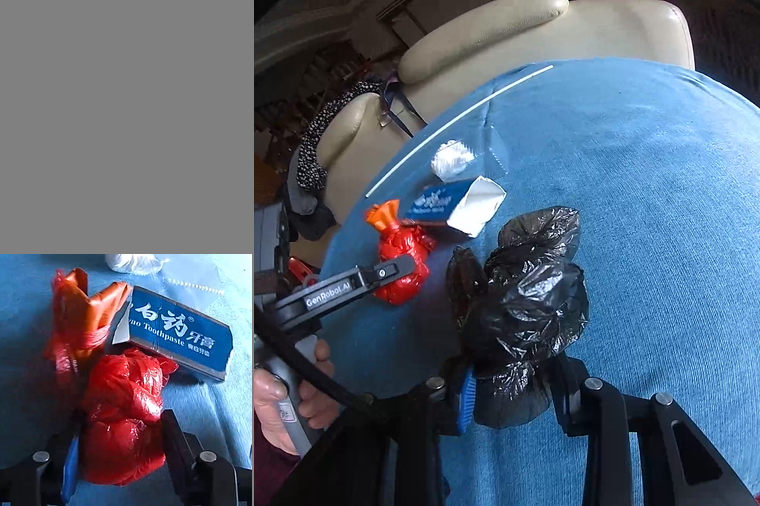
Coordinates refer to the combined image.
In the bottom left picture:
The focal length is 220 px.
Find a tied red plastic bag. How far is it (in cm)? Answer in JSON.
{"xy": [125, 418], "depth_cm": 10.7}
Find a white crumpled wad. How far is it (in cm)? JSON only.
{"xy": [130, 256], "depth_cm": 20.6}
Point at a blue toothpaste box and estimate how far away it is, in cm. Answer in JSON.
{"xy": [179, 335], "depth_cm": 15.4}
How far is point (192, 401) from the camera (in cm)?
17.3
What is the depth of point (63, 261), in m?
0.211
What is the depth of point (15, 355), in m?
0.148
